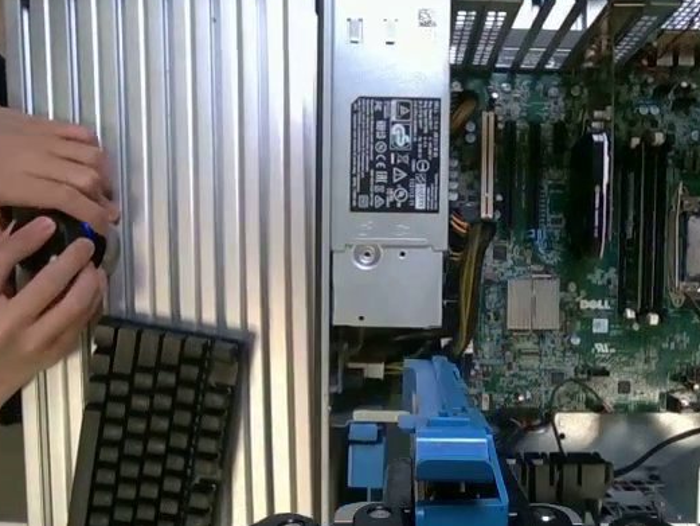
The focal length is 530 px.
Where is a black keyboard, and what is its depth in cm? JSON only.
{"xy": [147, 458], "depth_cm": 44.2}
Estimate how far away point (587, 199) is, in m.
0.385
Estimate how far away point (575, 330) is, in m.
0.453
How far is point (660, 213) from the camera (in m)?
0.443
